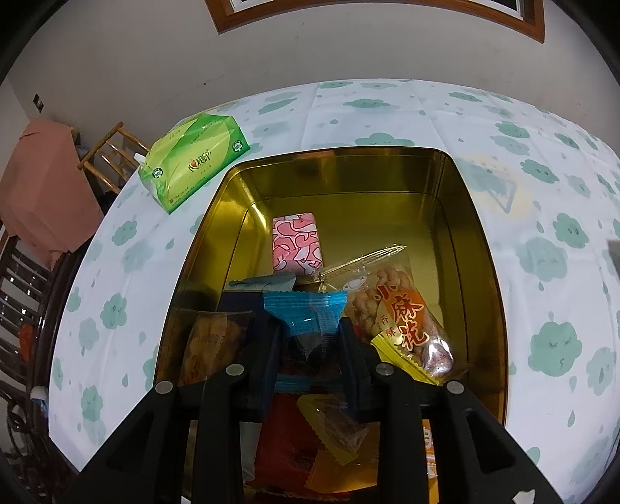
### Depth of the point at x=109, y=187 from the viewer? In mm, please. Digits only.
968

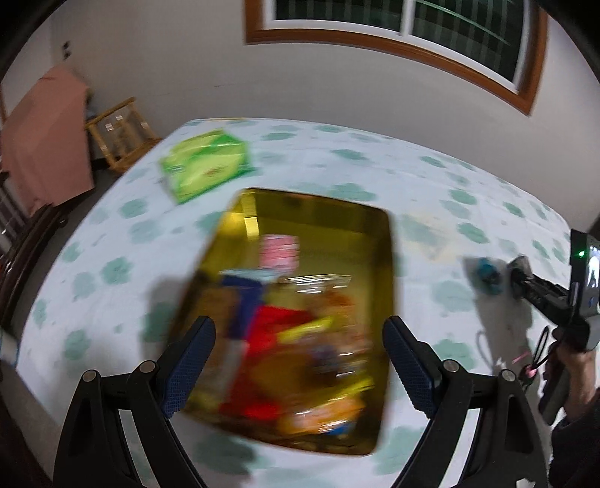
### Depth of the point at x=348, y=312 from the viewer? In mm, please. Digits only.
195

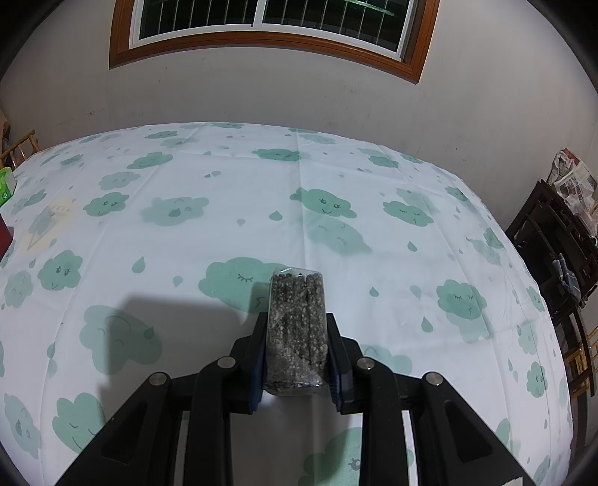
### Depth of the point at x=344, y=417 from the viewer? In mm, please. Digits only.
101

